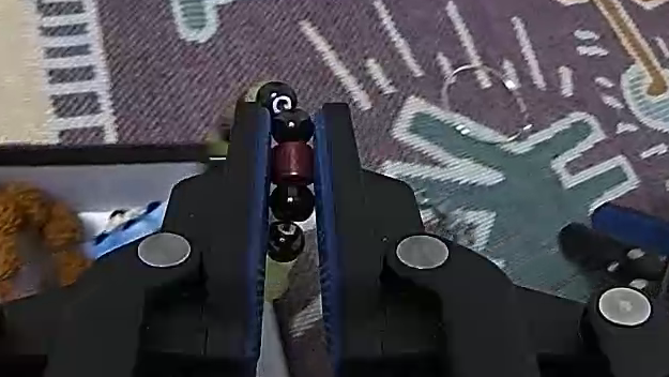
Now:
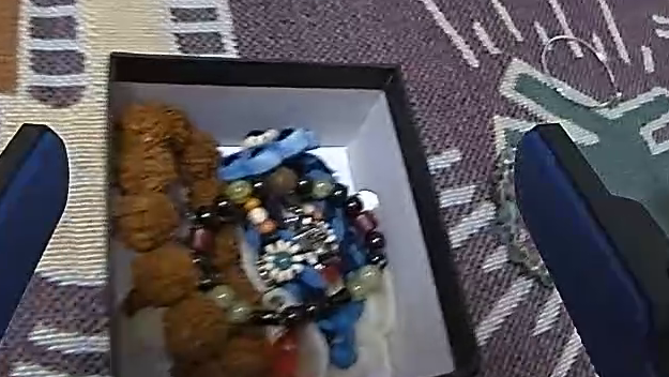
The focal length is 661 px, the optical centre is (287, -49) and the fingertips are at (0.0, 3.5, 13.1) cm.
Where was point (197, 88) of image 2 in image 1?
[50, 169]
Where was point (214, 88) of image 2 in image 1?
[67, 168]
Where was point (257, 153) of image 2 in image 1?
[126, 227]
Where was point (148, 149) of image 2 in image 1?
out of view
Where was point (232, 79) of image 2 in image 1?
[85, 158]
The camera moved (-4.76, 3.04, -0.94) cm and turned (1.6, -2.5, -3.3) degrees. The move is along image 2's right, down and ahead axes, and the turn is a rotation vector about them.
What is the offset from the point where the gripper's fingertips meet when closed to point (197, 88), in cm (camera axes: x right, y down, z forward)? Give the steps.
In image 1: (50, 169)
Lens distortion: too large to triangulate
Depth by eye ≈ 22.2 cm
Right of the camera = (x - centre x) × depth / focal length = (197 - 287) × 22.2 / 661 = -3.0 cm
Down from the camera = (y - centre y) × depth / focal length = (88 - (-49)) × 22.2 / 661 = 4.6 cm
Offset = (right, down, depth) - fingertips = (-3.0, 4.6, 22.2) - (0.0, 3.5, 13.1) = (-3.0, 1.1, 9.1) cm
Is that point where the fingertips would close? no
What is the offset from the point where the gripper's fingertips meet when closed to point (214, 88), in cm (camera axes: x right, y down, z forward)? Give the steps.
In image 1: (67, 168)
Lens distortion: too large to triangulate
Depth by eye ≈ 22.3 cm
Right of the camera = (x - centre x) × depth / focal length = (214 - 287) × 22.3 / 661 = -2.5 cm
Down from the camera = (y - centre y) × depth / focal length = (88 - (-49)) × 22.3 / 661 = 4.6 cm
Offset = (right, down, depth) - fingertips = (-2.5, 4.6, 22.3) - (0.0, 3.5, 13.1) = (-2.5, 1.1, 9.2) cm
Is that point where the fingertips would close? no
